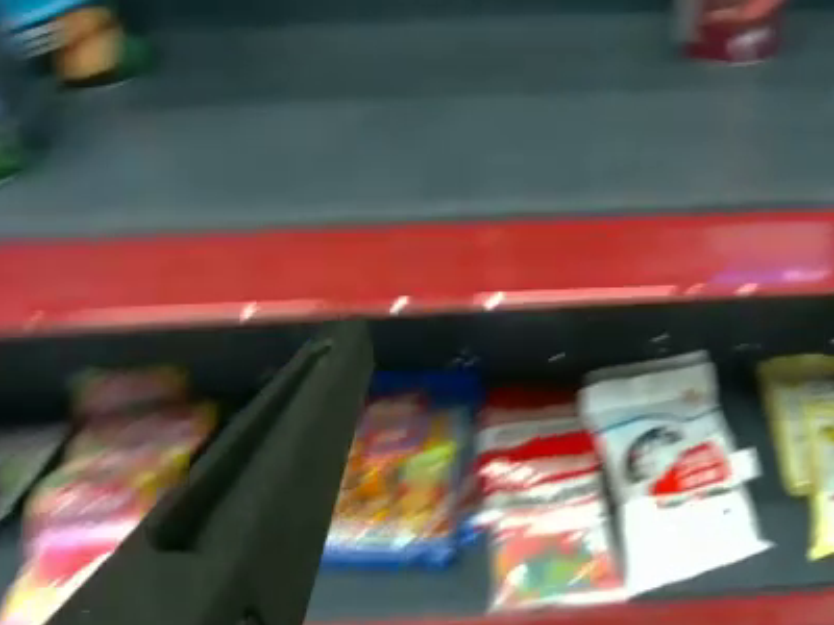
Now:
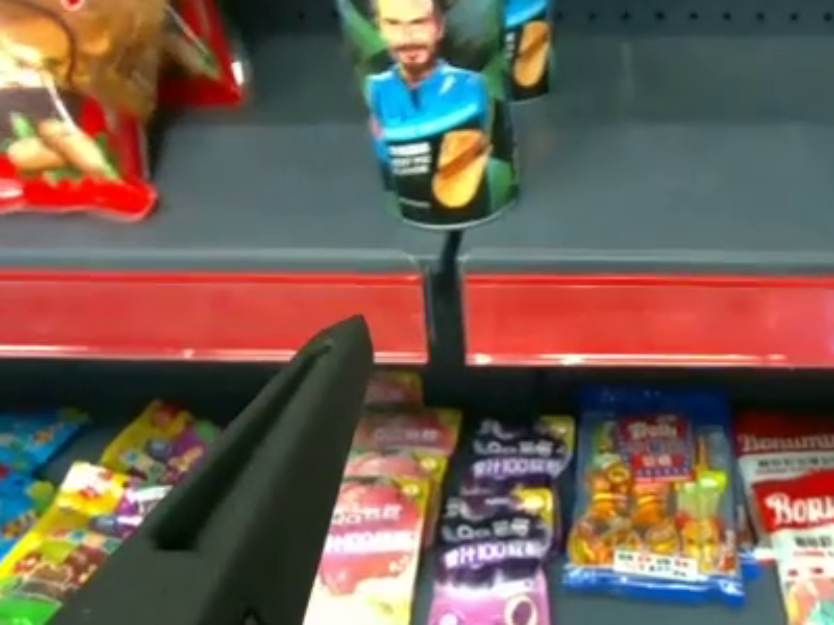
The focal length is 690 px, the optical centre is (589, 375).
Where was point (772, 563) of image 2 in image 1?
[485, 525]
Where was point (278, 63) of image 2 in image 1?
out of view
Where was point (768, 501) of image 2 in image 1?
[488, 466]
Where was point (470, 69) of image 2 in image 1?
out of view
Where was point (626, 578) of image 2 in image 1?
[337, 547]
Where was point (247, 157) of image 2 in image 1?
out of view
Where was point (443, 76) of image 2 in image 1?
out of view
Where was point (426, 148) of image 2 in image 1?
out of view
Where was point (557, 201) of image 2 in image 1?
[53, 177]
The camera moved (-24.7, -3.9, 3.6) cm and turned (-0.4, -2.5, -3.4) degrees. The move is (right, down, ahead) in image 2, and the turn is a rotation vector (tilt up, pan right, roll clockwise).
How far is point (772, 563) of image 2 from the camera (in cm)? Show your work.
In image 1: (485, 525)
Lens distortion: small
Without the rotation = (485, 525) rotated by (0.4, 2.5, 3.4) degrees = (507, 514)
Disparity in x = 507 - 772 = -265 px
Pixels from centre = 507 - 589 = -82 px
Depth = (focal length * move right - pixels from centre * move ahead) / disparity = (690 * (-24.7) - (-82) * 3.6) / (-265) = (-17043 - (-295.2)) / (-265) = -16747.8 / (-265) = 63.2 cm
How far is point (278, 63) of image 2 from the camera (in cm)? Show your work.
In image 1: out of view, so can't triangulate
Depth: about 47.4 cm
